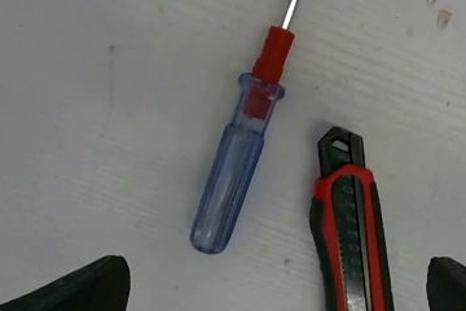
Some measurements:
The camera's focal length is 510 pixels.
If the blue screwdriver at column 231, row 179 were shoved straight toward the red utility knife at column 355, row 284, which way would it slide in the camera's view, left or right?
right
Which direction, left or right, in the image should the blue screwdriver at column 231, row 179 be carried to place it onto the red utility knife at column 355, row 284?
right
